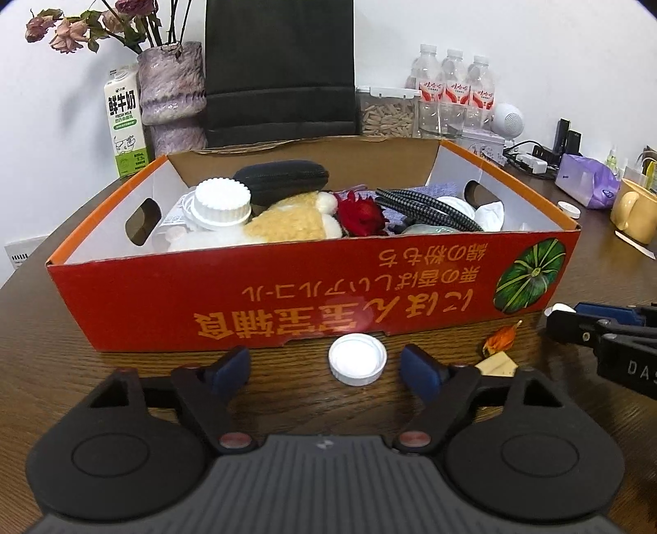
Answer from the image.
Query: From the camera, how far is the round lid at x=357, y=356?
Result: 15.8 cm
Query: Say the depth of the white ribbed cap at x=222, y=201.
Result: 18.4 cm
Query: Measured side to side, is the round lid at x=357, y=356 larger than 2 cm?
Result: yes
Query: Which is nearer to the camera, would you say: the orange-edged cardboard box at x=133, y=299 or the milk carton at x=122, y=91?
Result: the orange-edged cardboard box
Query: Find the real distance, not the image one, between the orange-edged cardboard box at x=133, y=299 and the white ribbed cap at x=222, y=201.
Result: 8.4 cm
